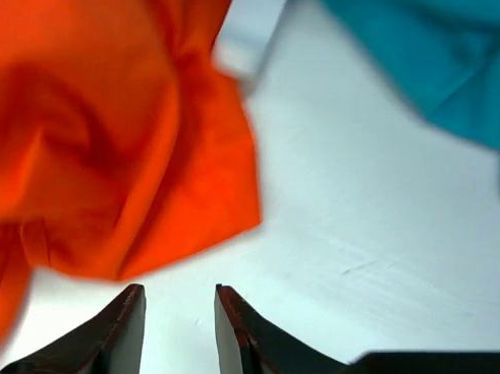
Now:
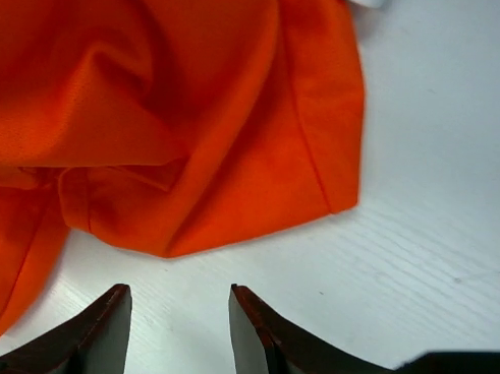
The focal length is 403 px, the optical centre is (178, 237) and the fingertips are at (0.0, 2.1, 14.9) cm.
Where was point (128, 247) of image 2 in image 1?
[86, 275]
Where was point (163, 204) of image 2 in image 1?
[109, 239]
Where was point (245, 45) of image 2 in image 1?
[157, 115]
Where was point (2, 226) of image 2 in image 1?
out of view
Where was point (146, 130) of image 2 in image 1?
[89, 185]
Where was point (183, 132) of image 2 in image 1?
[118, 182]
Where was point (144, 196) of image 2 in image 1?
[92, 235]
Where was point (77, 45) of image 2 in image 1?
[29, 126]
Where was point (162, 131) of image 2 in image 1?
[101, 183]
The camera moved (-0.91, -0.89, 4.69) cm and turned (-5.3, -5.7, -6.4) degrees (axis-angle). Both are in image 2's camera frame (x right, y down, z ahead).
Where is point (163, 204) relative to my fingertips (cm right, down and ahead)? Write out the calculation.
In image 1: (109, 239)
Lens distortion: small, but the shift is too small to rely on once the turn is undone
Estimated depth ≈ 20.4 cm
Right of the camera = (x - centre x) · depth / focal length = (163 - 178) · 20.4 / 403 = -0.8 cm
Down from the camera = (y - centre y) · depth / focal length = (204 - 237) · 20.4 / 403 = -1.7 cm
From the fingertips = (right, down, depth) - fingertips = (-0.8, -1.7, 20.4) - (0.0, 2.1, 14.9) = (-0.8, -3.8, 5.5) cm
Would the fingertips close on that exact spot? no
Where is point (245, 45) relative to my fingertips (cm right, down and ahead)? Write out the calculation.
In image 1: (157, 115)
Lens distortion: small
With the camera's turn undone = (157, 115) rotated by (5.3, 5.7, 6.4) degrees = (213, 73)
Parallax in x = 213 - 245 = -32 px
Pixels from centre = 213 - 178 = 35 px
Depth = (focal length · move right - pixels from centre · move ahead) / parallax = (403 · (-0.91) - 35 · 4.69) / (-32) = (-366.73 - 164.15) / (-32) = -530.88 / (-32) = 16.6 cm
Right of the camera = (x - centre x) · depth / focal length = (245 - 178) · 16.6 / 403 = 2.8 cm
Down from the camera = (y - centre y) · depth / focal length = (45 - 237) · 16.6 / 403 = -7.9 cm
From the fingertips = (right, down, depth) - fingertips = (2.8, -7.9, 16.6) - (0.0, 2.1, 14.9) = (2.8, -10.0, 1.7) cm
Would the fingertips close on that exact spot? no
